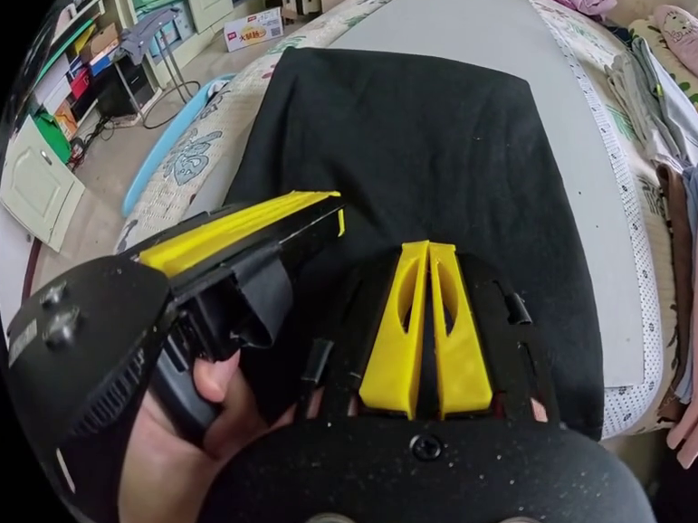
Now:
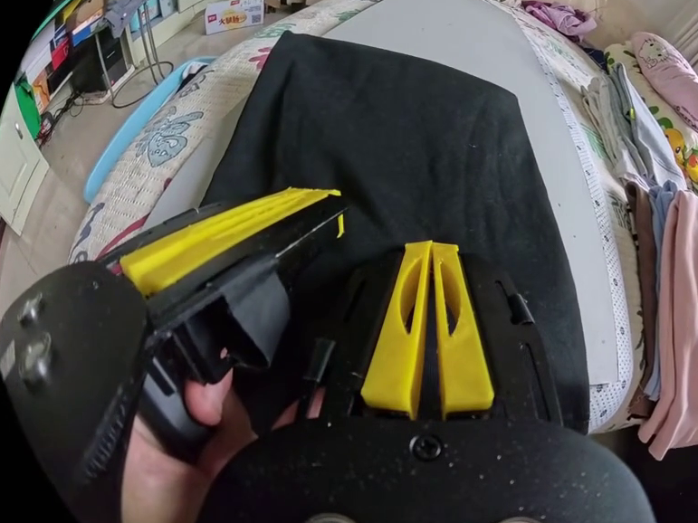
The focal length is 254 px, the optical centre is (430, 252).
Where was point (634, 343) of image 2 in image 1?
[665, 340]
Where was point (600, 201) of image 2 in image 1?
[628, 186]
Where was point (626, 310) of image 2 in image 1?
[656, 305]
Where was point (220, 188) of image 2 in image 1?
[234, 198]
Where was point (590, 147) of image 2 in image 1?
[617, 129]
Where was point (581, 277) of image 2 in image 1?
[604, 270]
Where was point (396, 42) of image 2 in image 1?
[405, 42]
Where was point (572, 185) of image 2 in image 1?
[595, 171]
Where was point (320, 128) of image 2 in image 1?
[322, 138]
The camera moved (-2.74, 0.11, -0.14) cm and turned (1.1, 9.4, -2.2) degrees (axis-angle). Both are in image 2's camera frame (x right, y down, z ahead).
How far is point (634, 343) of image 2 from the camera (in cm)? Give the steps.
Match in image 1: (665, 340)
Lens distortion: too large to triangulate
Estimated depth ≈ 24.5 cm
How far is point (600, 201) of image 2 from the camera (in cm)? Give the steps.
Match in image 1: (628, 186)
Lens distortion: too large to triangulate
Estimated depth ≈ 32.8 cm
